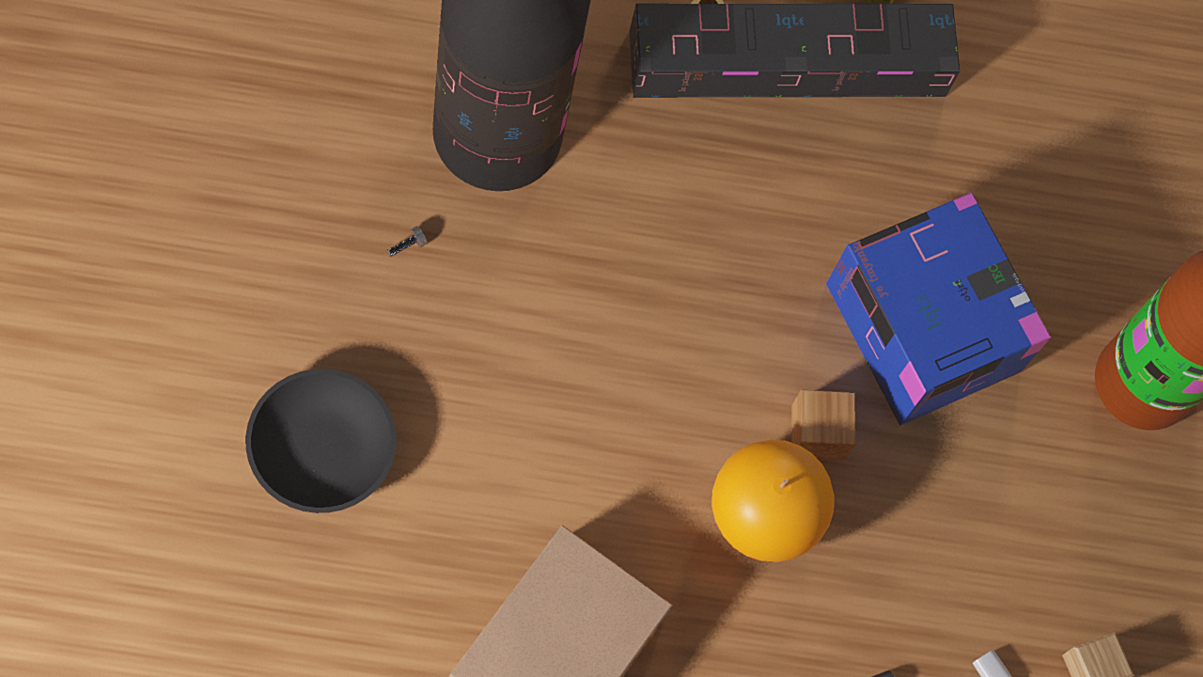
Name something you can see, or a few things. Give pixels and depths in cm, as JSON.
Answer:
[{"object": "block", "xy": [824, 423], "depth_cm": 132.0}]

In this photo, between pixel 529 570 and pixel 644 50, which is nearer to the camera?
pixel 529 570

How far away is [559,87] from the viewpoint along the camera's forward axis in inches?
49.97

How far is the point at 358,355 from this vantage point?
4.392ft

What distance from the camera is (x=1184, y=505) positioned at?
53.44 inches

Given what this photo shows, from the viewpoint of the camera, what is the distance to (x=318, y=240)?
4.456 feet

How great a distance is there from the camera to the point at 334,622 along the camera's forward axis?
4.230 feet

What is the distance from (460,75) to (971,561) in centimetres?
39.3

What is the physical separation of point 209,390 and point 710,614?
0.995ft

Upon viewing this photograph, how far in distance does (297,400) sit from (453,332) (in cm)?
9.7

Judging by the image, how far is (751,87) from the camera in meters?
1.399

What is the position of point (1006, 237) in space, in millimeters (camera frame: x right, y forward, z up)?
(237, 1400, 59)

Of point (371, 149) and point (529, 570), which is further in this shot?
point (371, 149)

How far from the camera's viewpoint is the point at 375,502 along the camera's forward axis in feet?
4.307

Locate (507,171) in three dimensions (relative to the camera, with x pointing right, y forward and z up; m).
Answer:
(-0.053, 1.351, 0.094)

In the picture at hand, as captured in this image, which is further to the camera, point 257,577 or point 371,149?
point 371,149

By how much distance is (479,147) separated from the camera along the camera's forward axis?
1.322 m

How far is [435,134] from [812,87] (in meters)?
0.224
